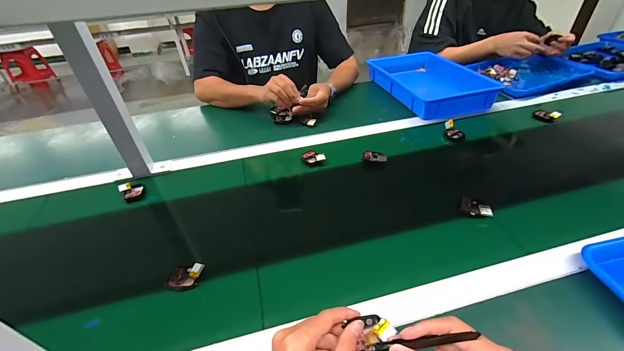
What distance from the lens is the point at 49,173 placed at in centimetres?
75.9

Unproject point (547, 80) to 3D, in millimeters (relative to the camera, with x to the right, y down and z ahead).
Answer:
(752, -304, 923)

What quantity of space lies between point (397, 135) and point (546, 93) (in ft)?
1.681

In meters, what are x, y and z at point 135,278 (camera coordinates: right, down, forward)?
(-0.414, 0.241, 0.677)

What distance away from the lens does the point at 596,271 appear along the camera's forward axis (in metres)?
0.392

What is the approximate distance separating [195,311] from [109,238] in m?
0.322

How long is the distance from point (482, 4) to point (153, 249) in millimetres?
1366

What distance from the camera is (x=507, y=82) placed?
2.968 feet

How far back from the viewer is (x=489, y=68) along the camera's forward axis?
91.8 centimetres

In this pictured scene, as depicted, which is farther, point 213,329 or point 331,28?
point 331,28

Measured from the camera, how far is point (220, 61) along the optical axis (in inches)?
35.60

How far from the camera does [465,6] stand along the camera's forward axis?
1.001 m

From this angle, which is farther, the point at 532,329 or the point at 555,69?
the point at 555,69

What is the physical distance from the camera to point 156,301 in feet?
1.364

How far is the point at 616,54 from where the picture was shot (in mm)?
1015

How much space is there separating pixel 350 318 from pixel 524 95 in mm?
853

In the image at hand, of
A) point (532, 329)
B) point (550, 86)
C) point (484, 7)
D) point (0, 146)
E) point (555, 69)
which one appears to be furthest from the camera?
point (484, 7)

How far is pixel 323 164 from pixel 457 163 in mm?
950

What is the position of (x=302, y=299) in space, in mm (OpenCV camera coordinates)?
(-13, 169, 395)

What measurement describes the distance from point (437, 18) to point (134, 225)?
1155mm

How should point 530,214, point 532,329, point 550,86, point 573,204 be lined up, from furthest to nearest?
point 550,86
point 530,214
point 573,204
point 532,329

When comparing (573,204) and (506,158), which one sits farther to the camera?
(506,158)

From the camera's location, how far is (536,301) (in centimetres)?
37.4
